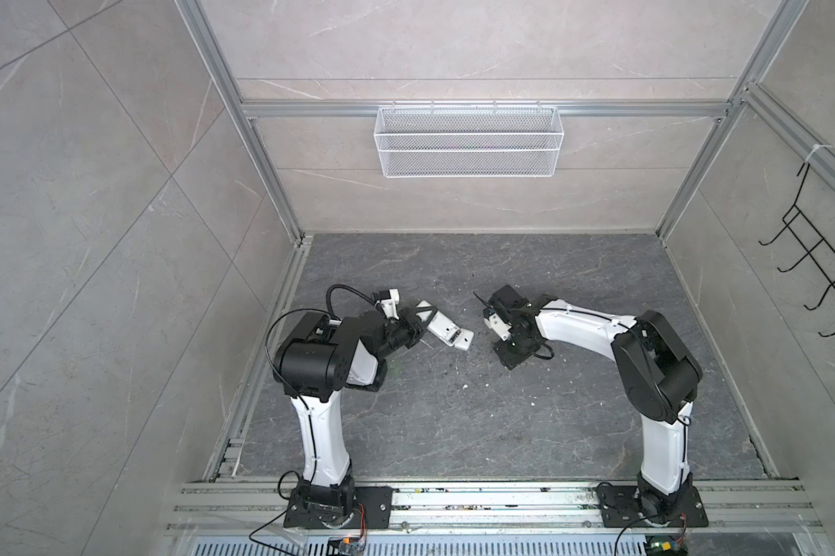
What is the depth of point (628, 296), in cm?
108.9
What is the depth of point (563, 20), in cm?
79.9
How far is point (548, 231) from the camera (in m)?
1.25
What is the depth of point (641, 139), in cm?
101.9
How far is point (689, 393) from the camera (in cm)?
54.9
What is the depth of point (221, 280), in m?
0.90
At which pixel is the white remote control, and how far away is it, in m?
(442, 325), 0.941 m
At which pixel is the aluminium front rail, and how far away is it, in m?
(420, 506), 0.766 m
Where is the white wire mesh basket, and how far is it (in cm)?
(409, 146), 90.0 cm
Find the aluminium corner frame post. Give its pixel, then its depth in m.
(780, 16), 0.785 m
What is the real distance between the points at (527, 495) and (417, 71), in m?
0.94
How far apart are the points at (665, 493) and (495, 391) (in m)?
0.38
